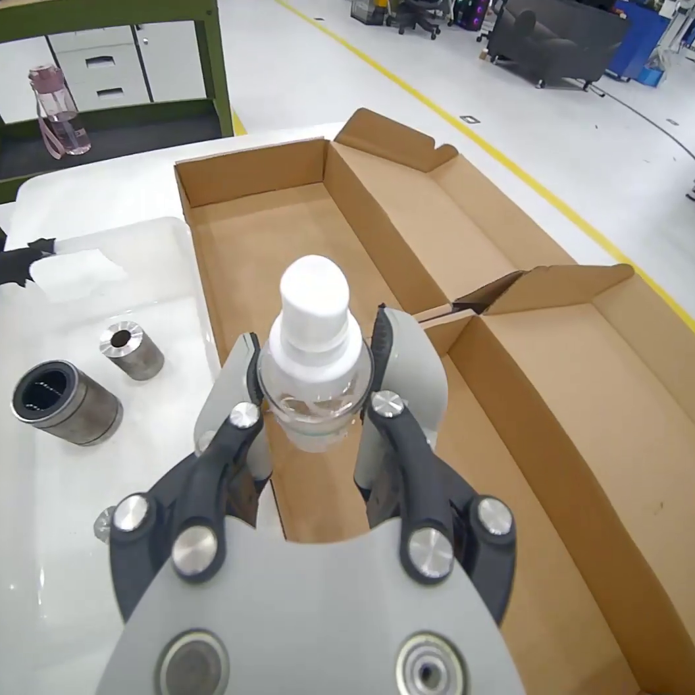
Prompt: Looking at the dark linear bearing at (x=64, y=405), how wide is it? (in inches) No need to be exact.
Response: About 2 inches, judging by the image.

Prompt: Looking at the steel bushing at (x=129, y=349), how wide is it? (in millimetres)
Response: Probably around 37 millimetres.

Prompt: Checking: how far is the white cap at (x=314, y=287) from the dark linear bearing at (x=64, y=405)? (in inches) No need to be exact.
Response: ~10 inches

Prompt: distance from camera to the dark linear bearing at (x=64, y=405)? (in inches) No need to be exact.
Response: Roughly 9 inches.

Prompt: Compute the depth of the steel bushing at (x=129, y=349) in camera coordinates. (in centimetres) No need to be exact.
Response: 27 centimetres from the camera.

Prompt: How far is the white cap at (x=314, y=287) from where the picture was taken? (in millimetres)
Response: Somewhere near 75 millimetres.

